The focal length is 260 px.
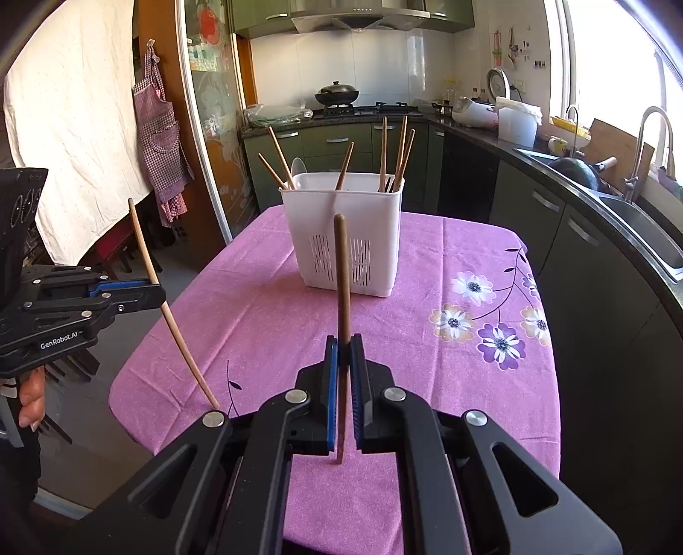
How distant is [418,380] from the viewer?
0.268 m

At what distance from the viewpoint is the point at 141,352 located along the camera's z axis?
315 mm

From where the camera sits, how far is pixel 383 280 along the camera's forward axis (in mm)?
344

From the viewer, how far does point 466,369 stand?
10.55 inches

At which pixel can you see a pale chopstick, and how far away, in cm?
(171, 318), 18.0 cm

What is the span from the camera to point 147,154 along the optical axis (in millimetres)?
928

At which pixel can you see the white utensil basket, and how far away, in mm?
[378,231], 294 mm

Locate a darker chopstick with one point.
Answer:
(342, 278)

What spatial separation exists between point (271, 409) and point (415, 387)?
23.0cm

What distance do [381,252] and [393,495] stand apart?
267mm

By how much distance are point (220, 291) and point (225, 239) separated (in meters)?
1.119

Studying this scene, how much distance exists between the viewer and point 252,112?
150.7 cm

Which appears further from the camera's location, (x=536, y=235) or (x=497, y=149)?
(x=497, y=149)

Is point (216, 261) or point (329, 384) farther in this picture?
point (216, 261)

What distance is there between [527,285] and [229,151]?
1660mm

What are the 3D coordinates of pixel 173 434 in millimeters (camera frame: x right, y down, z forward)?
(-195, 179, 224)

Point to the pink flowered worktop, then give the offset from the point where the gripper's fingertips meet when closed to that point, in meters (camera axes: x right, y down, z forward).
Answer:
(427, 363), offset (0.101, 0.058, 0.153)

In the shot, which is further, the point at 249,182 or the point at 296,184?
the point at 249,182

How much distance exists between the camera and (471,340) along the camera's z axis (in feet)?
0.975

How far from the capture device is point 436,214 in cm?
170.2

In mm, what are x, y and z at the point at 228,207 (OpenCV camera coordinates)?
(-659, -444, 1428)
